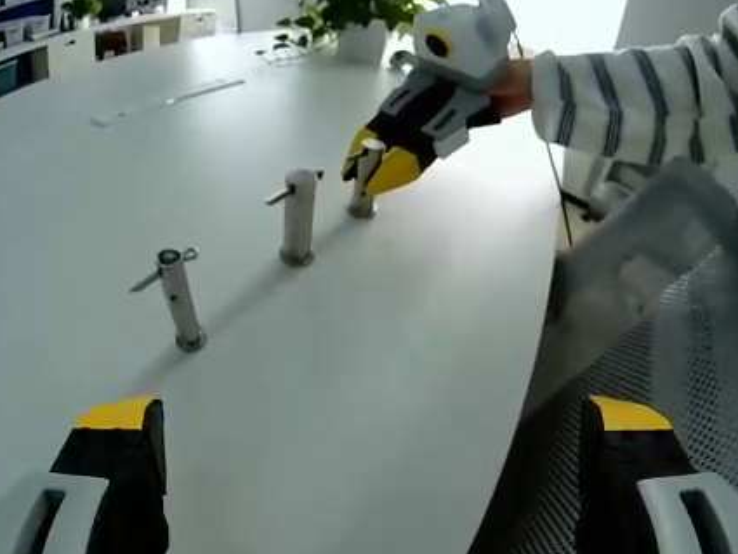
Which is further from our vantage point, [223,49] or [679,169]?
[223,49]

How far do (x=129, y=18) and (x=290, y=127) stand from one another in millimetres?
3251

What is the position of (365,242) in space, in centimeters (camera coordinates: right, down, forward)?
(-0.3, -2.8, 29.3)

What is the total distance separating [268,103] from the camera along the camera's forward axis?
50.5cm

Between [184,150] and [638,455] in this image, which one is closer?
[638,455]

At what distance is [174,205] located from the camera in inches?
11.24

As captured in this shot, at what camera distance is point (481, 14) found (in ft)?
0.745

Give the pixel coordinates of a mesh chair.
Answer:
[721,339]

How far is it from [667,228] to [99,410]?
13.97 inches

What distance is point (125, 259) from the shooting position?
0.229 metres

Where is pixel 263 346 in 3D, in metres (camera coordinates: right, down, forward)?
(-0.061, 0.041, 0.206)

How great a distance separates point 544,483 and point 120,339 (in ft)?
0.865

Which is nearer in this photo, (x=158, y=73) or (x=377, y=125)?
(x=377, y=125)

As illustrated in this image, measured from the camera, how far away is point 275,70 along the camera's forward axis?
67.5cm

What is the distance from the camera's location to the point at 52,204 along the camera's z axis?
0.255m

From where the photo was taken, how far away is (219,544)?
0.398ft

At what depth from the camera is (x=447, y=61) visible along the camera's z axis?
0.853 ft

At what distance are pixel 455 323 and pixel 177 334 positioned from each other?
0.176 meters
